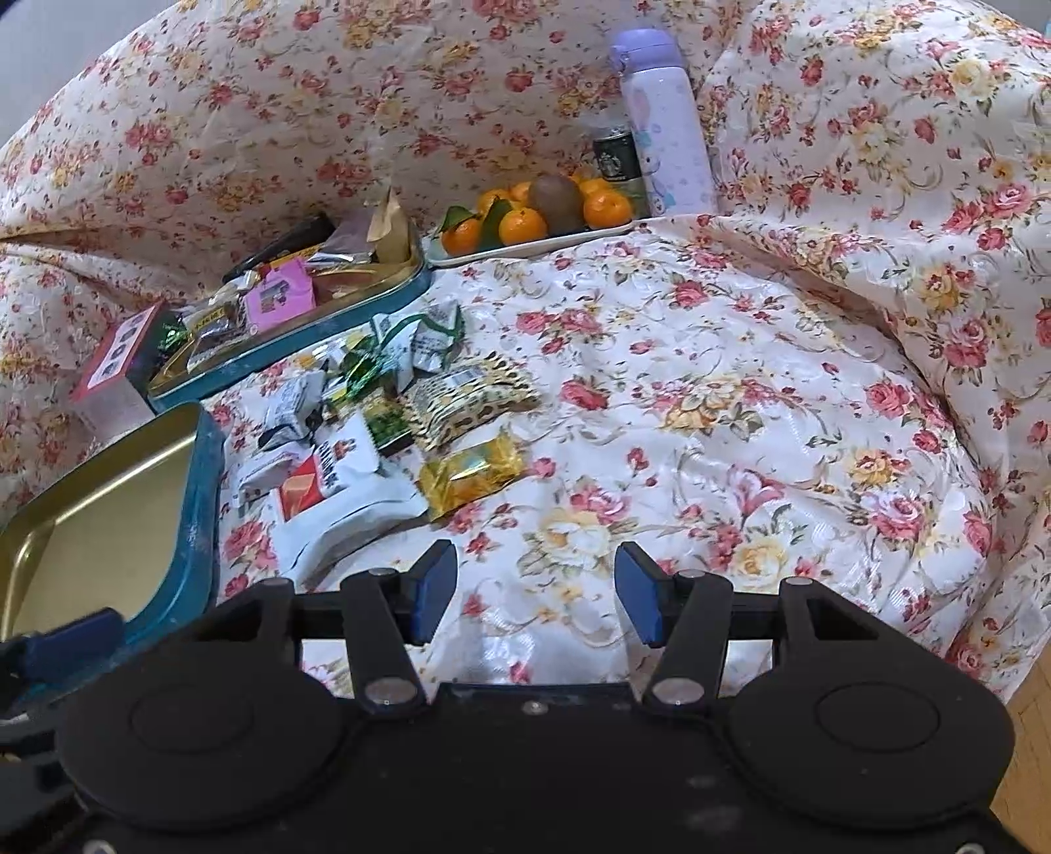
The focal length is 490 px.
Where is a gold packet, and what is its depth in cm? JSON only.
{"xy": [470, 475], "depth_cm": 22.6}
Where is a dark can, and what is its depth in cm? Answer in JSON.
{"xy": [614, 157], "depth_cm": 42.0}
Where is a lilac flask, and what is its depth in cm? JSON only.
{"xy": [664, 118], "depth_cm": 35.1}
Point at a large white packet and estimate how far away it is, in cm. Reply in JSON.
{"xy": [347, 498], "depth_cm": 22.2}
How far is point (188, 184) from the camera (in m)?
0.37
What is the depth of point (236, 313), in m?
0.37
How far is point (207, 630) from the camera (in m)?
0.06
